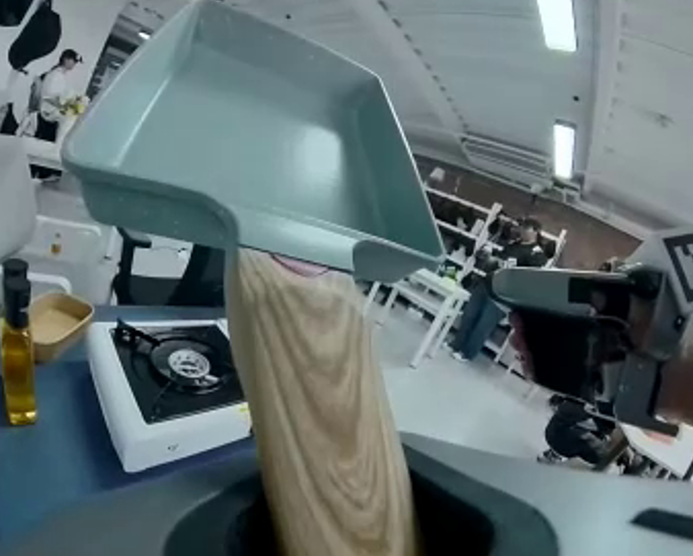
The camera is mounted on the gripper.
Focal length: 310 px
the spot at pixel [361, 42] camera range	300 centimetres.
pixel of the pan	[257, 144]
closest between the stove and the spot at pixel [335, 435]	The spot at pixel [335, 435].
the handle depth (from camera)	7 centimetres.
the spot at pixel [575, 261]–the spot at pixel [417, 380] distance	310 centimetres.
